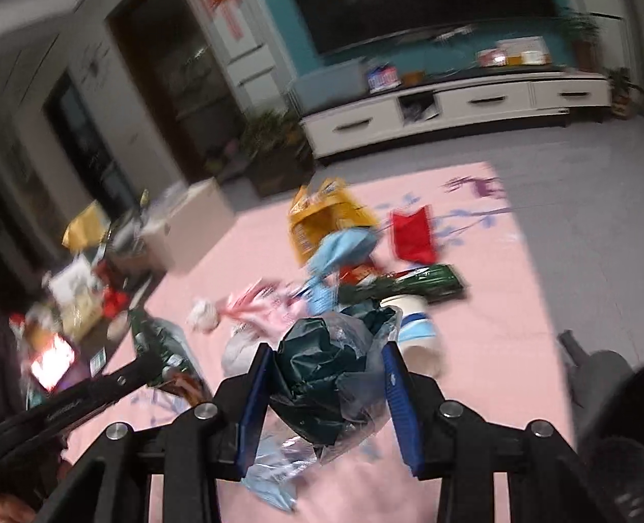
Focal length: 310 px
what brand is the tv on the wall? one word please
unknown
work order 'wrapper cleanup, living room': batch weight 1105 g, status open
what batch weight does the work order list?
1105 g
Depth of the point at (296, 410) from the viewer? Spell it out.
four inches
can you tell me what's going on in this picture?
a black and blue gripper is holding a crumpled wrapper over a pink-covered table scattered with colorful wrappers and bags, with a white tv cabinet in the background.
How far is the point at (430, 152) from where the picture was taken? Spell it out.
sixty-five inches
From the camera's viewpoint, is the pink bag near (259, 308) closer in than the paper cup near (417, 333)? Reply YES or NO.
NO
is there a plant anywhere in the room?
yes, there is
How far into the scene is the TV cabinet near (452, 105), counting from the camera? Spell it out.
sixty inches
